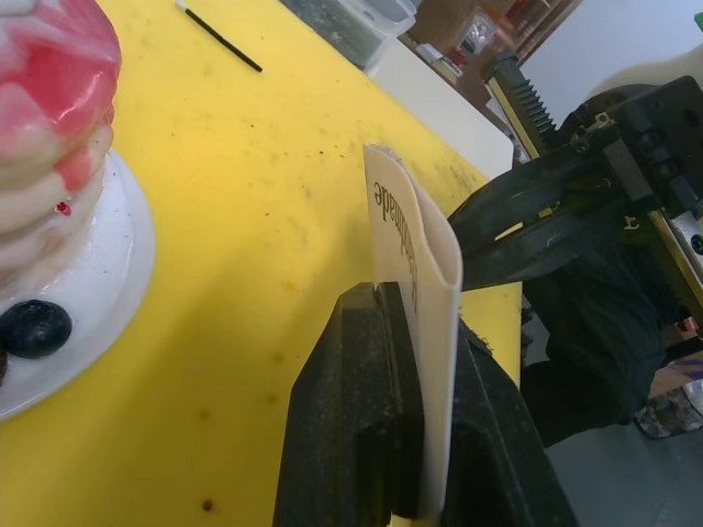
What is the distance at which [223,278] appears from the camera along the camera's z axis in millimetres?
152

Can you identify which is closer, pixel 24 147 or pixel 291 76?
pixel 24 147

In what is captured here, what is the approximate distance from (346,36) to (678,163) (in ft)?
0.96

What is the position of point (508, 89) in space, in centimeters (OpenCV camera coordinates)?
(6.0, -6.8, 16.8)

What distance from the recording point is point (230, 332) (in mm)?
141

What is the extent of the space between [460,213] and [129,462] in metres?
0.11

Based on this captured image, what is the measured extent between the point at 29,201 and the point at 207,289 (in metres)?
0.07

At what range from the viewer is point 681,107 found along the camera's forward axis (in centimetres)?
13.3

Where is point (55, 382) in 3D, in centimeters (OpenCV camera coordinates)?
(-6.6, 2.6, 9.5)

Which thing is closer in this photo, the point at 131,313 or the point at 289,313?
the point at 131,313

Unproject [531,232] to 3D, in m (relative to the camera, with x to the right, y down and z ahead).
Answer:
(0.056, -0.010, 0.137)

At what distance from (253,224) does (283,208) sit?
22mm

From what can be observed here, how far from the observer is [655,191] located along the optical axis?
136mm

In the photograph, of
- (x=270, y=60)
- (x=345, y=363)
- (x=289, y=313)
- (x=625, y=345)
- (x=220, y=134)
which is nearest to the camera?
(x=345, y=363)

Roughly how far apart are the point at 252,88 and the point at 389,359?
21.6 cm

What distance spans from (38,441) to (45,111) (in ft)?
0.23

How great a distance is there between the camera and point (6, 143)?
7.2 cm

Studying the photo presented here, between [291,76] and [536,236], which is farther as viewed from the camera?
[291,76]

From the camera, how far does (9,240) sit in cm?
8.7

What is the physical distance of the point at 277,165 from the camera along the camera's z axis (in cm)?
21.1

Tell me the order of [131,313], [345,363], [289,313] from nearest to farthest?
[345,363], [131,313], [289,313]

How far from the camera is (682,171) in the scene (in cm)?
13.1

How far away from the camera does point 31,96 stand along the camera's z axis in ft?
0.25
